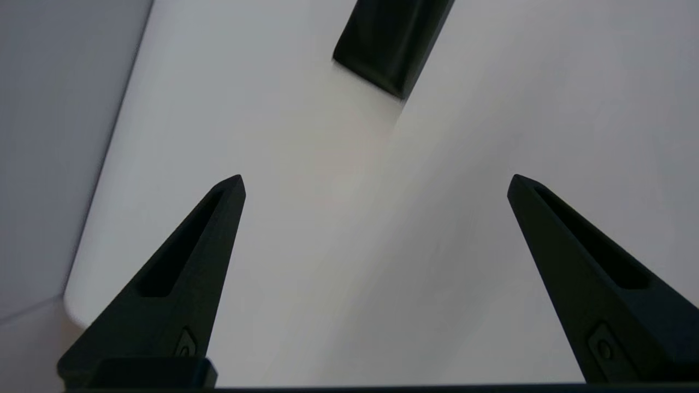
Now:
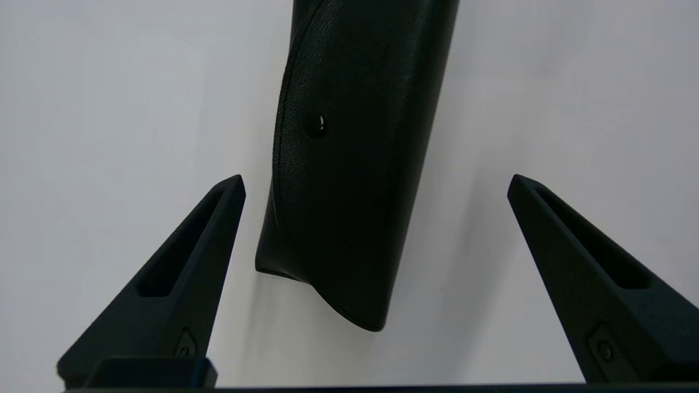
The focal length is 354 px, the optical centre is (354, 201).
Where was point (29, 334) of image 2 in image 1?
[184, 86]
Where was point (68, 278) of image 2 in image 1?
[218, 53]
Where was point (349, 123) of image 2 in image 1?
out of view
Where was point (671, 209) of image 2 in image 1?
[620, 79]
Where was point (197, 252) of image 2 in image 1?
on the gripper
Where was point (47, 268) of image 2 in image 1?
[209, 44]
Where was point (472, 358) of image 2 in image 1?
[458, 166]
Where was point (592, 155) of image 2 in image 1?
[570, 29]
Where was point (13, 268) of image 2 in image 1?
[190, 40]
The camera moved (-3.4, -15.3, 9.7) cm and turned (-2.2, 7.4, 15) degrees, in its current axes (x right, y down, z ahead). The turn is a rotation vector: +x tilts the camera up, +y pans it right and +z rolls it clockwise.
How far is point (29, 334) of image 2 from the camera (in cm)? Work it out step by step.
Same point in image 1: (184, 86)
Lens distortion: small
Corrected for the turn = (184, 86) rotated by (2.2, -7.4, -15) degrees = (93, 120)
Parallax in y = 120 - 334 = -214 px
Pixels from centre = 120 - 201 = -81 px
Depth = (focal length · move down - pixels from centre · move ahead) / parallax = (354 · (-15.3) - (-81) · 9.7) / (-214) = (-5416.2 - (-785.7)) / (-214) = -4630.5 / (-214) = 21.6 cm
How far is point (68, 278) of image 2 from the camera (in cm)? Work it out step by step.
Same point in image 1: (218, 53)
Lens distortion: small
Corrected for the turn = (218, 53) rotated by (2.2, -7.4, -15) degrees = (121, 76)
Parallax in y = 76 - 278 = -202 px
Pixels from centre = 76 - 201 = -125 px
Depth = (focal length · move down - pixels from centre · move ahead) / parallax = (354 · (-15.3) - (-125) · 9.7) / (-202) = (-5416.2 - (-1212.5)) / (-202) = -4203.7 / (-202) = 20.8 cm
